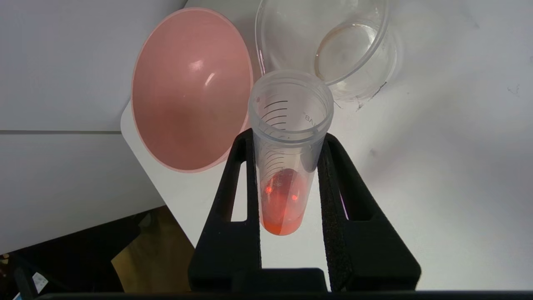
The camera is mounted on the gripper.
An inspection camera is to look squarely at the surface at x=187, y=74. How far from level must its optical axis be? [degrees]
39 degrees
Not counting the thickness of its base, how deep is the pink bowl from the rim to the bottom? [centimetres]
7 cm
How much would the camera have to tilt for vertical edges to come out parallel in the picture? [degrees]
62 degrees
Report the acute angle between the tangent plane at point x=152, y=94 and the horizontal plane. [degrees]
69 degrees
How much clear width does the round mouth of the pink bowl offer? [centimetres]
13 cm
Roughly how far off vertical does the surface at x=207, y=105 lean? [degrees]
74 degrees
